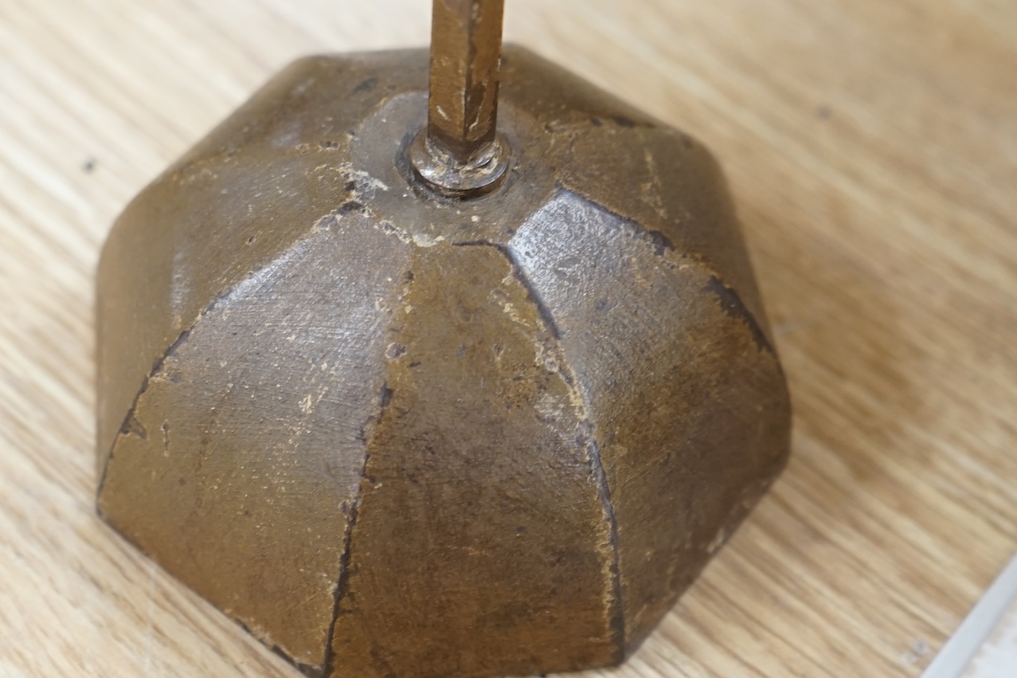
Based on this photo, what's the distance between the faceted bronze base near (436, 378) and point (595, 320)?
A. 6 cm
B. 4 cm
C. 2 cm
C.
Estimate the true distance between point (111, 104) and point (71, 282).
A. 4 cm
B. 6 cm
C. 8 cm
A.
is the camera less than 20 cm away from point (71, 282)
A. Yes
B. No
B.
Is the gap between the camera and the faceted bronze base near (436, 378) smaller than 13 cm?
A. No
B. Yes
A.
